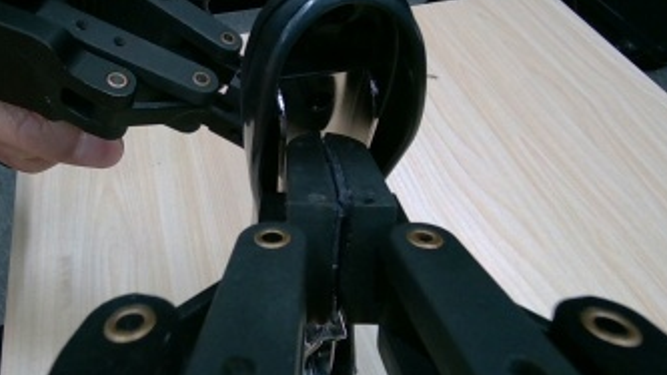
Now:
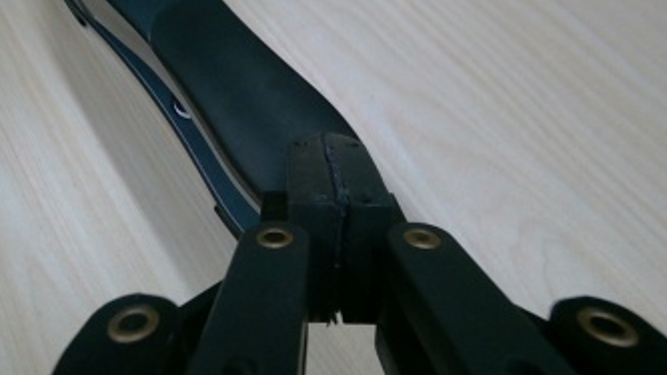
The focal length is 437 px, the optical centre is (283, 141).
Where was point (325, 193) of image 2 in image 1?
on the gripper
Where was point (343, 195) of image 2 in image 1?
on the gripper
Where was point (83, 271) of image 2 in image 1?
out of view
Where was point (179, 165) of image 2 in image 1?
out of view
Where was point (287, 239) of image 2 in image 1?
on the gripper
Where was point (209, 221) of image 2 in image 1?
out of view
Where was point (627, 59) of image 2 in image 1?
out of view
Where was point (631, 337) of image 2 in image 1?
on the gripper
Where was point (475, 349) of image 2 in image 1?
on the gripper
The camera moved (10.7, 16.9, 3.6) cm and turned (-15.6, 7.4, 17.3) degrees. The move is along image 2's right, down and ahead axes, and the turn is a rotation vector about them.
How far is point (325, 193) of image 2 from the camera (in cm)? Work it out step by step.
Same point in image 1: it moves with the camera, so can't triangulate
Depth by eye: about 8.3 cm
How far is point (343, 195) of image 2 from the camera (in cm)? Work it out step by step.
Same point in image 1: it moves with the camera, so can't triangulate
Depth by eye: about 8.2 cm
